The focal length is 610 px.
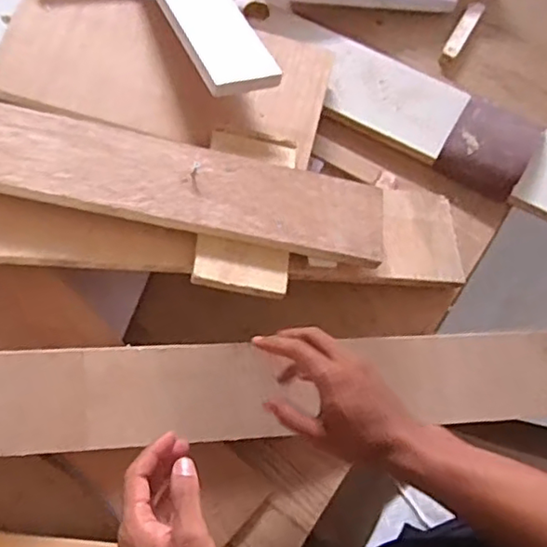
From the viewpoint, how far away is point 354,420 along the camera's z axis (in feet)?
1.728

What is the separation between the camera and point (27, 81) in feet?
2.300

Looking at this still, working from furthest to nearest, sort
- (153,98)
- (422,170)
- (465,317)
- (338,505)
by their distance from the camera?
(465,317) → (338,505) → (422,170) → (153,98)

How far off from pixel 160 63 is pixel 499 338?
51.4 cm

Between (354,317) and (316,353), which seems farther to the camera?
(354,317)

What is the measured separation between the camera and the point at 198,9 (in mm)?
723

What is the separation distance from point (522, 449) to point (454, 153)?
0.645m

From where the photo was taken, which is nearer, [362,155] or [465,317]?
[362,155]

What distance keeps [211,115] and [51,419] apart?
387mm

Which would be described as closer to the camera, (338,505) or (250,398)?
(250,398)

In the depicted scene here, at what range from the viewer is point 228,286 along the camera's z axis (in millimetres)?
630

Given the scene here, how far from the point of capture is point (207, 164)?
2.157 ft

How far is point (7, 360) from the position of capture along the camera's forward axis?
0.568 m

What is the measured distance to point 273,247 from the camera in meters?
0.656

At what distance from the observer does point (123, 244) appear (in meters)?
0.623

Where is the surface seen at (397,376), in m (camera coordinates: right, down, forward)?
(0.131, 0.111, 0.667)

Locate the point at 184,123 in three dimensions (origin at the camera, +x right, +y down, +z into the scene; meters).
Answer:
(-0.106, -0.176, 0.716)

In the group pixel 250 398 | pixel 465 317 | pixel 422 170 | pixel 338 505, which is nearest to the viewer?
pixel 250 398

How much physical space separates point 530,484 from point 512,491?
0.014 meters

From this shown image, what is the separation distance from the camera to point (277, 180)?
2.220 ft

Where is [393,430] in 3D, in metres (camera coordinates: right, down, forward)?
(0.100, 0.133, 0.523)

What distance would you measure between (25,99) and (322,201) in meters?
0.361

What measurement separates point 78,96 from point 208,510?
488 mm
